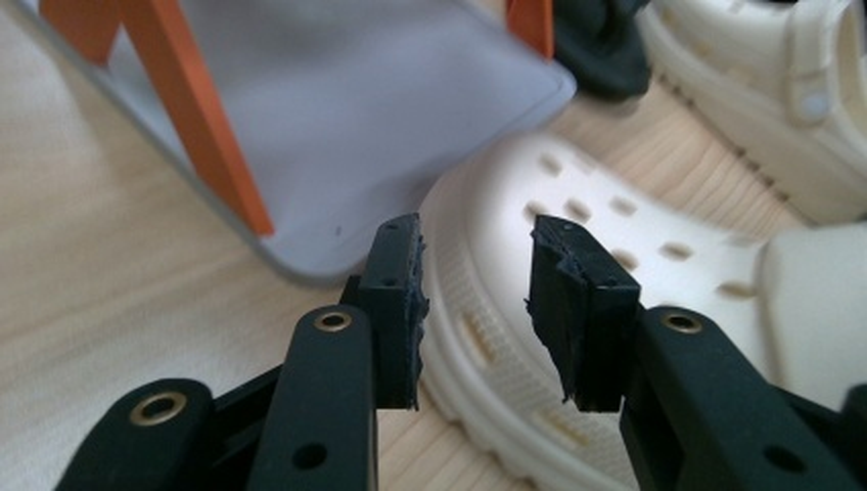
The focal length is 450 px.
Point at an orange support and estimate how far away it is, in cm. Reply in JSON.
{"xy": [522, 21], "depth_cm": 30.1}
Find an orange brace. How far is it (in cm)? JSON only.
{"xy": [158, 52], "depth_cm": 13.7}
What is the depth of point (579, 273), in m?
0.08
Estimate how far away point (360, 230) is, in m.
0.19
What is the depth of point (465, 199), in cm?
15.0
